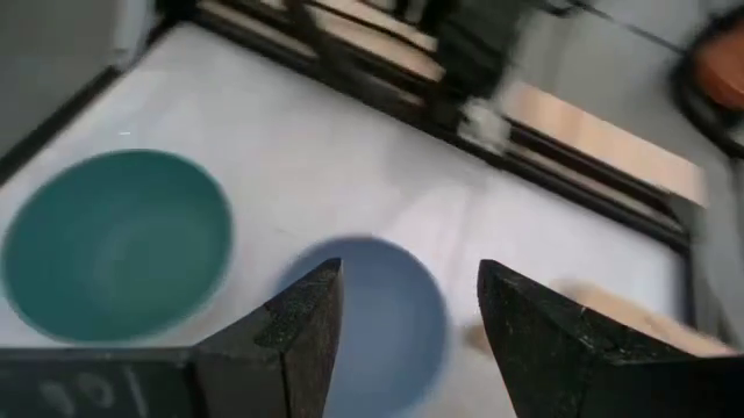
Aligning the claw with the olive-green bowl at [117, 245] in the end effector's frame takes 235 mm to the left and 85 mm down.
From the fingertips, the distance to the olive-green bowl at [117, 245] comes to 316 mm.
